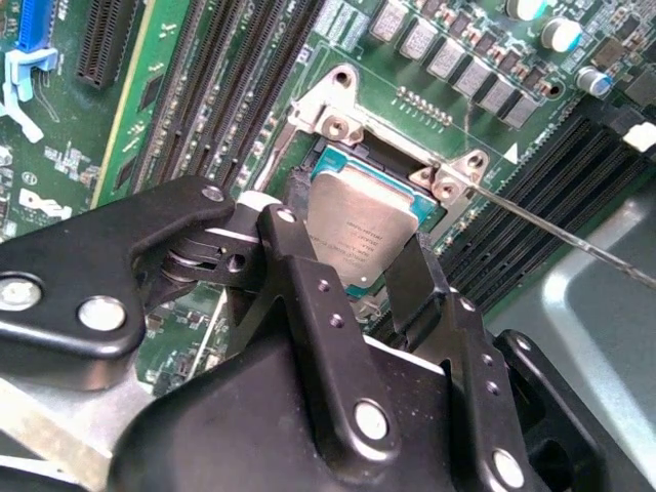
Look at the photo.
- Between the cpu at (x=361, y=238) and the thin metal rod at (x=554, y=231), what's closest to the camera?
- the thin metal rod
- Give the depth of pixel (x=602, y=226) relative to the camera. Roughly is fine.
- 166 mm
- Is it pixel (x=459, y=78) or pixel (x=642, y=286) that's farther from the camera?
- pixel (x=642, y=286)
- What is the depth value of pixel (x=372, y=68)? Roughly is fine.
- 127 mm
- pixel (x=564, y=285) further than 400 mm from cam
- no
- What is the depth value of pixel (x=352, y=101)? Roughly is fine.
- 132 mm
